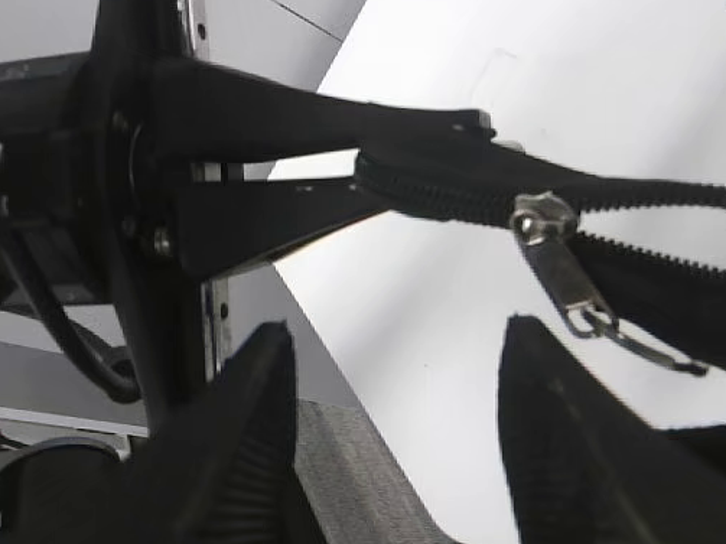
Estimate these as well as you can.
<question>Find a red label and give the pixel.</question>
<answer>I can't tell, because I don't see any red label.</answer>
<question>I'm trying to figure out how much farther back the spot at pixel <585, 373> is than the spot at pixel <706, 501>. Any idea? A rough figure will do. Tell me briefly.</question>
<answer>Just about 3cm.</answer>
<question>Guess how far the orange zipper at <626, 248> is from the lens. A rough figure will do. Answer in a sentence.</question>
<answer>I don't see any orange zipper in this image.</answer>
